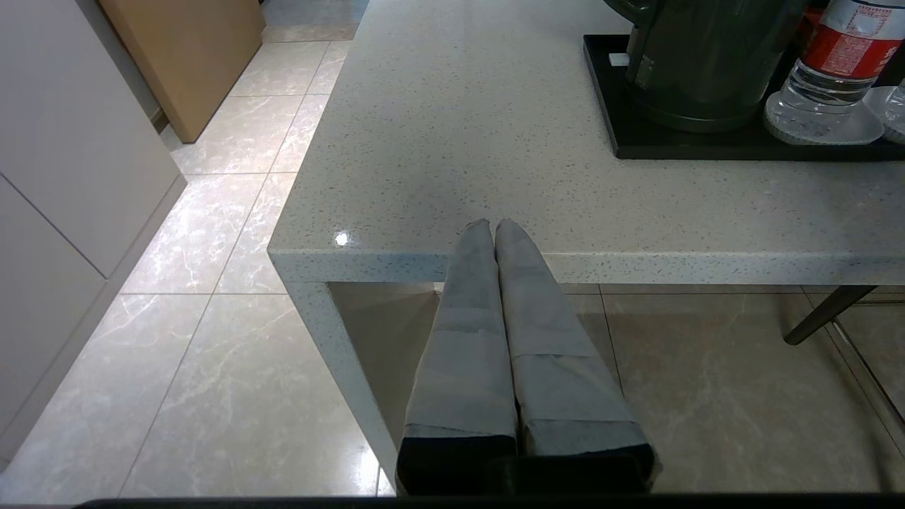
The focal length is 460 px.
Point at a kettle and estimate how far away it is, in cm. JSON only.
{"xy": [708, 44], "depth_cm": 41.7}
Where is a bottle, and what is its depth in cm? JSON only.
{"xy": [859, 32], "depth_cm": 38.8}
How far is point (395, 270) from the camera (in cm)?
42.3
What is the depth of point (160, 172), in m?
1.89
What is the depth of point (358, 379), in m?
0.61
